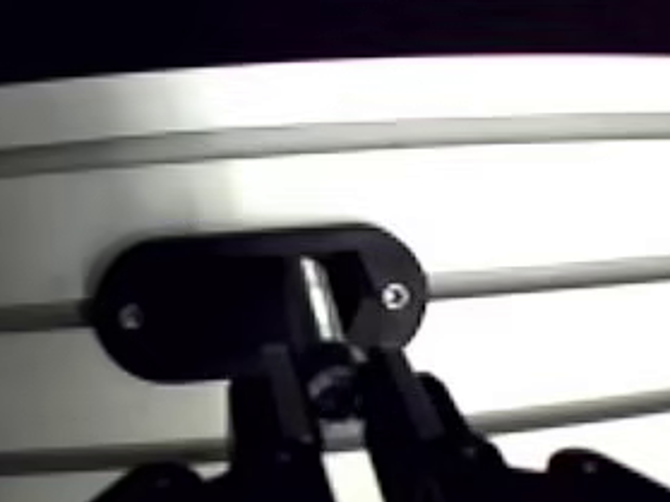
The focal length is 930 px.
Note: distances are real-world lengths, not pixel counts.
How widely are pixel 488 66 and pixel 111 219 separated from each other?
5.10 inches

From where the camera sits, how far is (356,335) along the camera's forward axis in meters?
0.28

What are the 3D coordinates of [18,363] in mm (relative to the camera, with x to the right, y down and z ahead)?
(-101, 36, 282)

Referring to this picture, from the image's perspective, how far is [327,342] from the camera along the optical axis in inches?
7.14

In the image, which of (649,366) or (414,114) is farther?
(649,366)

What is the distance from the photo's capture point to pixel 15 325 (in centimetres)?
28.4

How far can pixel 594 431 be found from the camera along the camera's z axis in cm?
32.2

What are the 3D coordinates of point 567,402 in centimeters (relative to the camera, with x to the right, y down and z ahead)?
(8.5, 5.3, 32.4)

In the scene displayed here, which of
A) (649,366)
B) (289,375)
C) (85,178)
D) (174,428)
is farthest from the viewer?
(649,366)

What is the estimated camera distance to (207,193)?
0.927ft

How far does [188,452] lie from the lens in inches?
11.81

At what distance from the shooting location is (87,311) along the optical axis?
28.8 cm

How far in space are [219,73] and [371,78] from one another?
0.154 feet

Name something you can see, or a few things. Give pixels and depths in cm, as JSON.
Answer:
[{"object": "bolt", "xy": [318, 296], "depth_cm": 19.9}, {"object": "black oval holder", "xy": [190, 303], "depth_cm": 27.8}, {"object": "slotted table", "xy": [553, 195], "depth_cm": 30.3}]

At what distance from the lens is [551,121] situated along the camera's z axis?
11.98 inches

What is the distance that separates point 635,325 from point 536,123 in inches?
3.15
